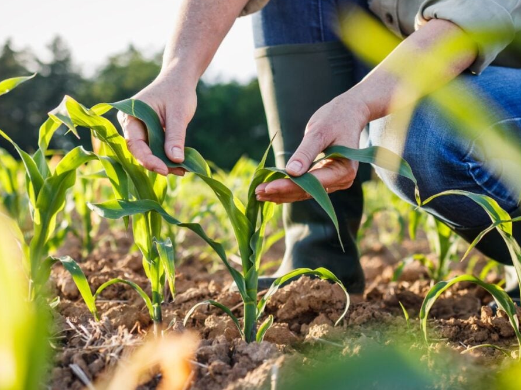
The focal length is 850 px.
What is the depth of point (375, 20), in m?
1.279
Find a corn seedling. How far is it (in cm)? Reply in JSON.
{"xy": [240, 214], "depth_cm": 89.1}
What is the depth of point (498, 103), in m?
1.056
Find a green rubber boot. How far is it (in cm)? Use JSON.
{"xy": [288, 122], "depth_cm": 124.4}
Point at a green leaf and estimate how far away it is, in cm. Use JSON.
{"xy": [156, 206], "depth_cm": 88.4}
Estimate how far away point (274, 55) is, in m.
1.247
